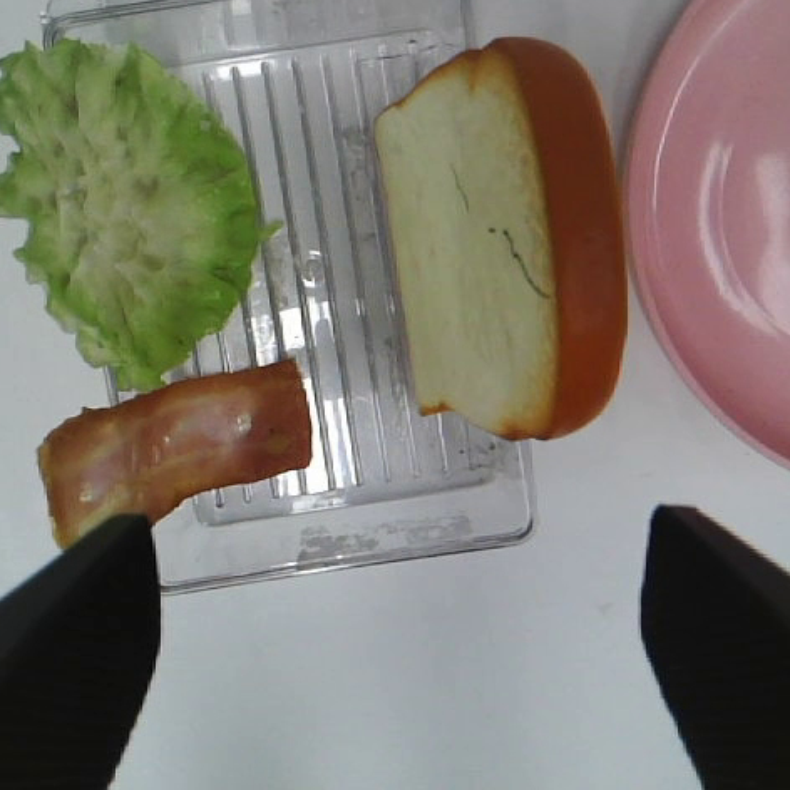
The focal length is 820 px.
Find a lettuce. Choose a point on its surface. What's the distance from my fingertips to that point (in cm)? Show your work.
Where the fingertips would meet: at (398, 569), depth ≈ 12.1 cm
Lettuce: at (126, 221), depth ≈ 28.0 cm
Ahead = object depth - fingertip depth = 28.0 - 12.1 = 15.9 cm
Right of the fingertips ≈ -9.2 cm
Down from the fingertips ≈ -7.6 cm
Distance = √(ahead² + right² + down²) = √(15.9² + (-9.2)² + (-7.6)²) = 19.9 cm
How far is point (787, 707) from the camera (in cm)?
8.3
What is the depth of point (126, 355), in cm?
25.5
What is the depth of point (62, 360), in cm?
31.3
